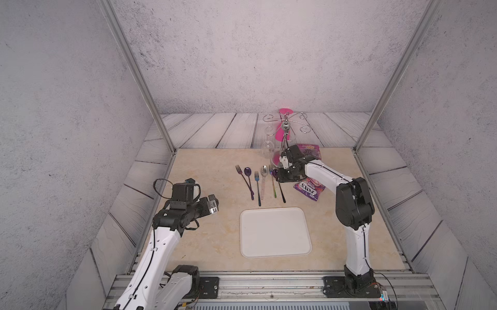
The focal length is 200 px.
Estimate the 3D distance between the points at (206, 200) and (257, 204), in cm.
34.9
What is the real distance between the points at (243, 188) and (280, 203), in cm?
21.5
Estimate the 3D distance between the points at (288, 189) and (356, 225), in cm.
48.3
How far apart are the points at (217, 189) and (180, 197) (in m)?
0.466
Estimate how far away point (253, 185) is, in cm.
106.0
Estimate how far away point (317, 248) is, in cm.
84.0
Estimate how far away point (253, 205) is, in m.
0.985
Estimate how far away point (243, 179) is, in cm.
108.2
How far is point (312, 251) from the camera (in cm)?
82.9
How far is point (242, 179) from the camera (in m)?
1.085
